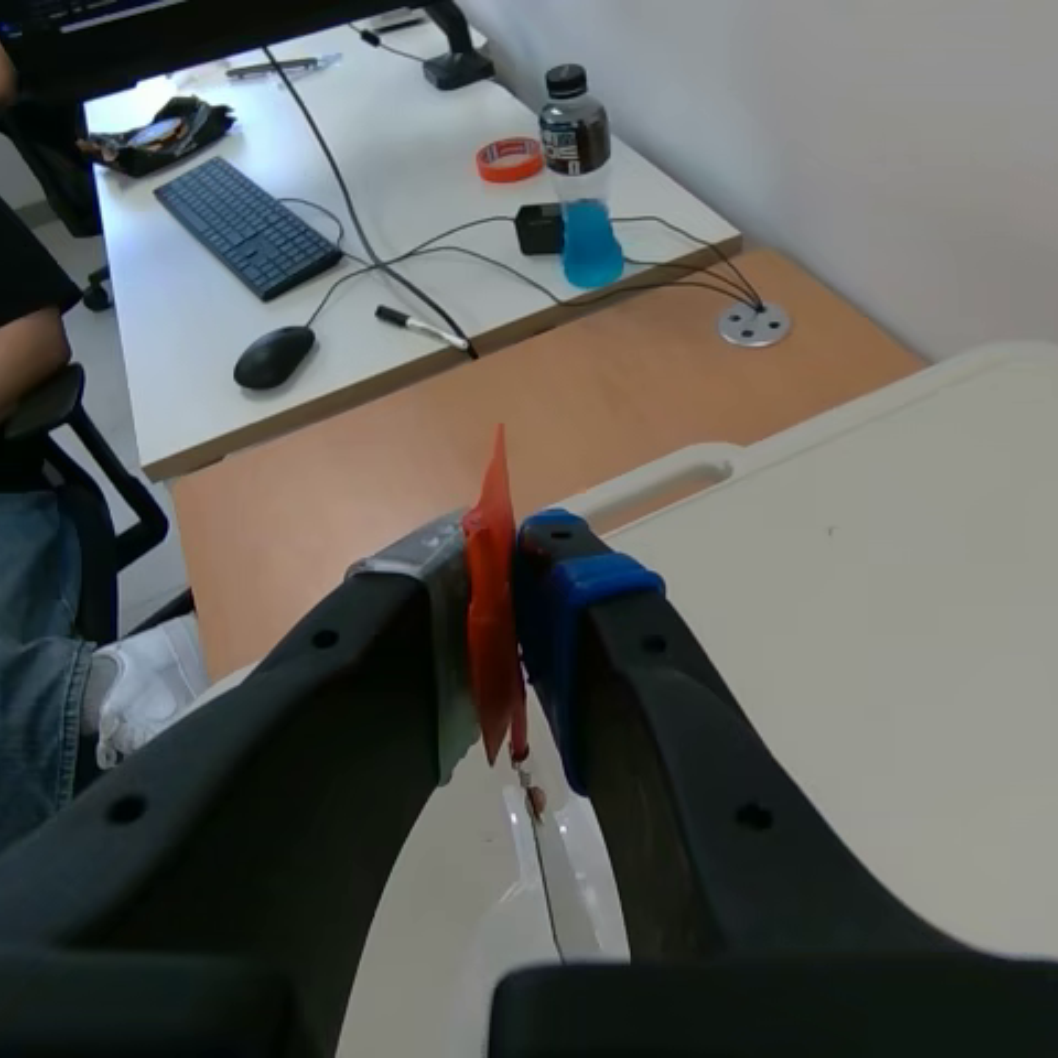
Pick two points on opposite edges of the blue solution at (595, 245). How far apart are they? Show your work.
Real span: about 9.1 cm
Edge pixels: (595, 201), (595, 287)
Span in the image = 287 - 201 = 86 px
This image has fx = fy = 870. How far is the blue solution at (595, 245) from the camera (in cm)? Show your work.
Depth = focal length * real span / span in the image = 870 * 9.1 / 86 = 92.1 cm
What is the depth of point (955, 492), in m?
0.436
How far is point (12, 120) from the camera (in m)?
1.955
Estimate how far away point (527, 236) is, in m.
1.001
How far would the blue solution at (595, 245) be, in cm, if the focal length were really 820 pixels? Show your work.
Depth = focal length * real span / span in the image = 820 * 9.1 / 86 = 86.8 cm
